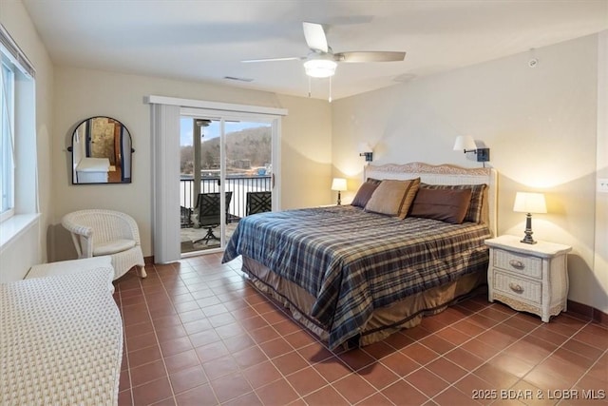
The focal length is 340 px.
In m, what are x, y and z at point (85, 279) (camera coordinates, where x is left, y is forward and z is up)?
(1.17, 1.81, -0.41)

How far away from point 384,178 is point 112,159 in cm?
357

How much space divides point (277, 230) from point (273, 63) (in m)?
1.85

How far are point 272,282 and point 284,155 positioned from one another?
2.67 meters

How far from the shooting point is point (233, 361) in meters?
2.27

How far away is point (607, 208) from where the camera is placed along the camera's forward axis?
2.77 m

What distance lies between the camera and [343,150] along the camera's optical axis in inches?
226

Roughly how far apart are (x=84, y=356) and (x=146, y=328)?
1.84 m

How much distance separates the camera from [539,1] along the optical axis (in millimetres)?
2268

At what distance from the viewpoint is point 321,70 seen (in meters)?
2.66

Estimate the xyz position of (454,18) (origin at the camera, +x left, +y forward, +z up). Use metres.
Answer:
(-1.12, 2.52, 1.38)

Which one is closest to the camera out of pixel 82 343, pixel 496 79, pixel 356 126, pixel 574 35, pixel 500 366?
pixel 82 343

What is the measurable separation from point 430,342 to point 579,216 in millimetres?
1798

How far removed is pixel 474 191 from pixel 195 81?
372 cm

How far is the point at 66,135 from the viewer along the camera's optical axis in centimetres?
386

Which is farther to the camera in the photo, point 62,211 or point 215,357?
point 62,211

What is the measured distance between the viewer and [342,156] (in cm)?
576

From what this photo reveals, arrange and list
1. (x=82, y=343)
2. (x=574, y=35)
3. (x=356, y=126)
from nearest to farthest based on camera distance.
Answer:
1. (x=82, y=343)
2. (x=574, y=35)
3. (x=356, y=126)

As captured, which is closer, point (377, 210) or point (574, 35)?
point (574, 35)

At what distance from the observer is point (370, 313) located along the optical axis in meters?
2.33

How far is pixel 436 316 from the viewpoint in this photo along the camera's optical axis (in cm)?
296

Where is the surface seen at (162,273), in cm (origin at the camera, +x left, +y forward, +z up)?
(170, 406, -85)
